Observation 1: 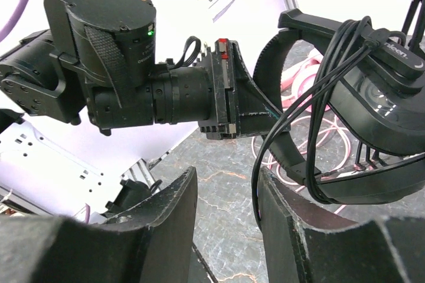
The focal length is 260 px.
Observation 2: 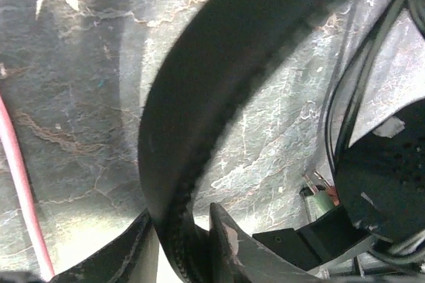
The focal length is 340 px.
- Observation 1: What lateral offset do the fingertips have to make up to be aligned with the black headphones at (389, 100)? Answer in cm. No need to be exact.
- Approximately 10 cm to the right.
